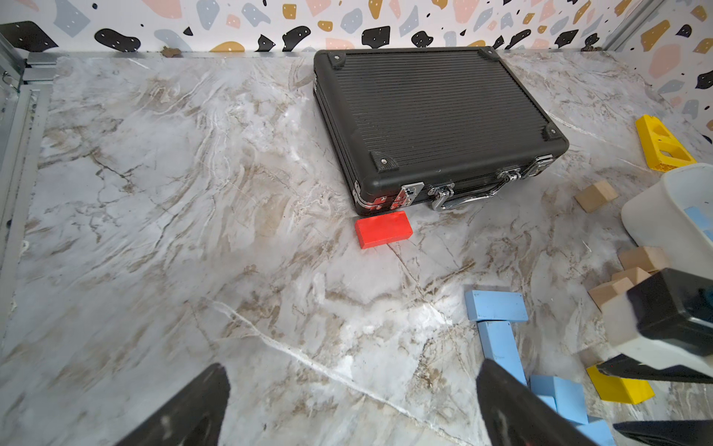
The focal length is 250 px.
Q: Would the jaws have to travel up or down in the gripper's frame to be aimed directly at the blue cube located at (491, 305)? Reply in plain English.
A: For pointing at the blue cube located at (491, 305), the required vertical shift in the gripper's own frame is down.
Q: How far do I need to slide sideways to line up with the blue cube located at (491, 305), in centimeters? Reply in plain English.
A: The arm's lateral step to align the jaws with the blue cube located at (491, 305) is 15 cm to the right.
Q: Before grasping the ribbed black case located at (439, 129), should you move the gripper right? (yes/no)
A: yes
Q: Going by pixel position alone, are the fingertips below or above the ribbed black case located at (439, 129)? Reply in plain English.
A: The fingertips appear below the ribbed black case located at (439, 129) in the image.
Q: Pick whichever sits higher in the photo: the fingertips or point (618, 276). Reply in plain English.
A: In the photo, point (618, 276) appears higher than the fingertips.
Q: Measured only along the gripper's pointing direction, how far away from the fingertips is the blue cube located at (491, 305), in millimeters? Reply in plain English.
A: To be level with the blue cube located at (491, 305), the gripper must still advance 141 mm.
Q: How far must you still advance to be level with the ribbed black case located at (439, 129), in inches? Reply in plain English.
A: Along the gripper's pointing direction, the ribbed black case located at (439, 129) lies ahead of the fingertips by 10 in.
